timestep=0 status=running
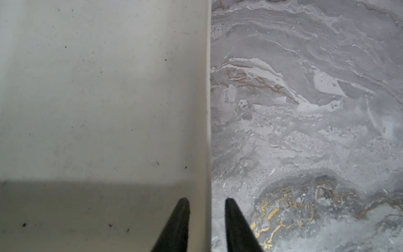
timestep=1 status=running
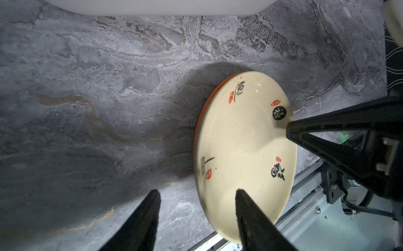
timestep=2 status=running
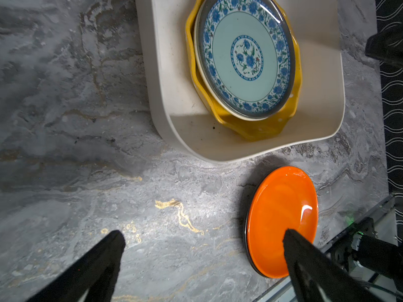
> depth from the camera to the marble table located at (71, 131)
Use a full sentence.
Seen from the camera, the marble table located at (71, 131) lies at a depth of 151 mm.
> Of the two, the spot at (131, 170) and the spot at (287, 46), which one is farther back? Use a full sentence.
In terms of distance to the camera, between the spot at (131, 170) and the spot at (287, 46) the larger belongs to the spot at (287, 46).
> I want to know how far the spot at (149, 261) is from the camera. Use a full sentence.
The distance from the camera to the spot at (149, 261) comes out to 186 mm.
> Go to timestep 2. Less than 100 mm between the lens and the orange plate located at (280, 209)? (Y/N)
N
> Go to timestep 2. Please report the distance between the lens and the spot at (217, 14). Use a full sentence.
The spot at (217, 14) appears at a camera distance of 197 mm.
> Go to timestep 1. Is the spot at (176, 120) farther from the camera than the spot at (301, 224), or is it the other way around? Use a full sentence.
Checking the spot at (176, 120) against the spot at (301, 224), the farther from the camera turns out to be the spot at (301, 224).
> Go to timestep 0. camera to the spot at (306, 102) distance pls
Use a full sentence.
The distance from the camera to the spot at (306, 102) comes out to 159 mm.
